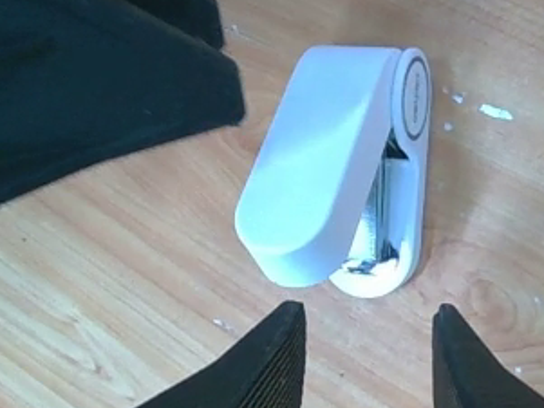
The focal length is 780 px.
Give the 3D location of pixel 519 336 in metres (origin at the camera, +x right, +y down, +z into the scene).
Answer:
(0.066, 0.035, 0.197)

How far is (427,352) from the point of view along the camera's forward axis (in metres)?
0.210

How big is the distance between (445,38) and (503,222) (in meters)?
0.051

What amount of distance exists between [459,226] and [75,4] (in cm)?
11.6

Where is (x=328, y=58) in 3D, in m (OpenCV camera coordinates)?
(0.014, -0.034, 0.184)

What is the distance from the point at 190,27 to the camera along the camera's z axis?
0.544ft

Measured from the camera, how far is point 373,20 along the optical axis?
21.1 centimetres

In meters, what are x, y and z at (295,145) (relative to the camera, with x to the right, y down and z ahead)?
(0.006, -0.013, 0.170)

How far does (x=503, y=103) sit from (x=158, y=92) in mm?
97

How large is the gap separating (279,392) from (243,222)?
0.056 m

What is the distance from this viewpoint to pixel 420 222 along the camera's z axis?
0.204 meters

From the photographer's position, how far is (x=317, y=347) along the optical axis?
225 millimetres

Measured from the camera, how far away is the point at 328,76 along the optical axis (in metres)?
0.180

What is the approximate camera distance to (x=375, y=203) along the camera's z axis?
198 millimetres

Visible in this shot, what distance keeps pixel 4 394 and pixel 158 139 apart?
17.3 centimetres

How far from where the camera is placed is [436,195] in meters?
0.206

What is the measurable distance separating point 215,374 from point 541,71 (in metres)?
0.127

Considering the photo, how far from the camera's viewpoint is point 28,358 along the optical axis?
27.7 centimetres
